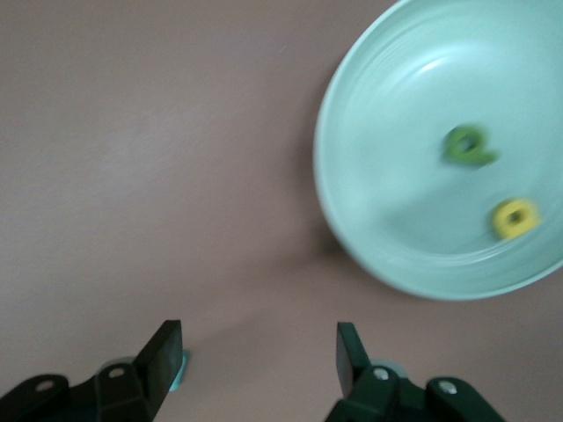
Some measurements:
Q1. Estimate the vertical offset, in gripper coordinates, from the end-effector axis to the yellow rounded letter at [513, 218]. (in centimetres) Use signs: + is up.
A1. 4.6

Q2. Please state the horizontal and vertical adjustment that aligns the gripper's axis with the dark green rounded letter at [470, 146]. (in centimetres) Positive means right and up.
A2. [13.7, 9.6]

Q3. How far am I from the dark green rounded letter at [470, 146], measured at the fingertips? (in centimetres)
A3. 18.3

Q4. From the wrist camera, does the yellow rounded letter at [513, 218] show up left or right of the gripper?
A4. right

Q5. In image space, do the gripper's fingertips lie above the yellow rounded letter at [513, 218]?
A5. no

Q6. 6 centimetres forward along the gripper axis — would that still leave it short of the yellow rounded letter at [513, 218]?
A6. yes

